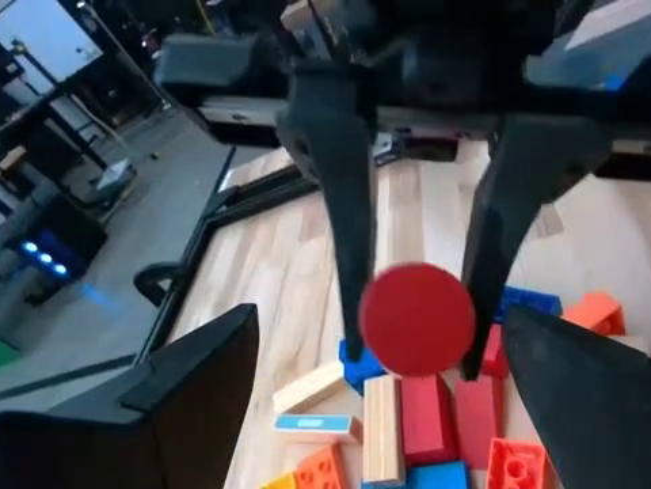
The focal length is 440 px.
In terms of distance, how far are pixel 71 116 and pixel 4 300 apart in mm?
1975

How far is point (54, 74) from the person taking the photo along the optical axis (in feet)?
14.271

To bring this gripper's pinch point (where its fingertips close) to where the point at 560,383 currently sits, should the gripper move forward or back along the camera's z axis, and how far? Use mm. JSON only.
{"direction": "back", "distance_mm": 28}

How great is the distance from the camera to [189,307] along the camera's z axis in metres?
0.620

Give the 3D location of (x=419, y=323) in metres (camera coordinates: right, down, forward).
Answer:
(0.024, 0.020, 0.112)

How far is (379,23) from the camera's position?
0.132 m

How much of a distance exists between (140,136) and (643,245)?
5.440m

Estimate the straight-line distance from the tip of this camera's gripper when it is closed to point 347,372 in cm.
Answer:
26.7

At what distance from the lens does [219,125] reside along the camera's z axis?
17.1cm

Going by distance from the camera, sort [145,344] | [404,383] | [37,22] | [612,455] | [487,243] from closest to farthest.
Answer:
[612,455]
[487,243]
[404,383]
[145,344]
[37,22]

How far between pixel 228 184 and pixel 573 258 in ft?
2.056

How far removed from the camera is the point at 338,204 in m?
0.138

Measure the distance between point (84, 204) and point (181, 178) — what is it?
96.3cm

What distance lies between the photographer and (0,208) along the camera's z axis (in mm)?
3491

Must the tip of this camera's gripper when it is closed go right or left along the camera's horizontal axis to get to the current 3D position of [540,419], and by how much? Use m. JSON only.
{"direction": "right", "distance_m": 0.031}

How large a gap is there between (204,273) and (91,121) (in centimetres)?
466.8

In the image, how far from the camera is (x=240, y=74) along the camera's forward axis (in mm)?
138

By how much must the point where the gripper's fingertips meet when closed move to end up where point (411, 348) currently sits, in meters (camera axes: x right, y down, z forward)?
(0.008, 0.006, 0.002)

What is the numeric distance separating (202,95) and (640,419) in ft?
0.472

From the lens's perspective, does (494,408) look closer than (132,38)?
Yes

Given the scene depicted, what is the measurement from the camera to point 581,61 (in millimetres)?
489

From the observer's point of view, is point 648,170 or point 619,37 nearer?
point 648,170

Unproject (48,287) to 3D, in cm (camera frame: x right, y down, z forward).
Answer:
(-214.9, 33.3, 344.5)

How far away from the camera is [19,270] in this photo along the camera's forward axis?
3.514 metres

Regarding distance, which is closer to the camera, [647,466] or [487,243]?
[647,466]

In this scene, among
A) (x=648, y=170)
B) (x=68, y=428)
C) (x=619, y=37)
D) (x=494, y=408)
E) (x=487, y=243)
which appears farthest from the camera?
(x=619, y=37)

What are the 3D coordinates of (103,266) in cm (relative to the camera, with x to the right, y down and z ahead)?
(-165.0, 16.8, 330.8)
